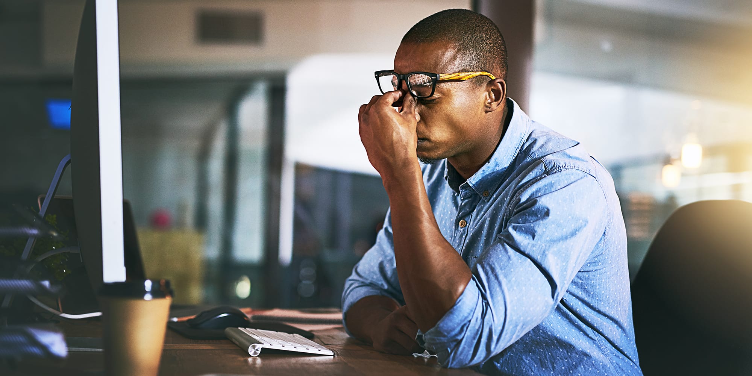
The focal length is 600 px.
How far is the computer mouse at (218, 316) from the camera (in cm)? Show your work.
Edges: (186, 322), (247, 315)
Real size ≈ 13.1 cm
Apparent size = √((247 - 186)² + (322 - 315)²) = 61 px
Depth = focal length · real size / apparent size = 600 · 13.1 / 61 = 128.9 cm
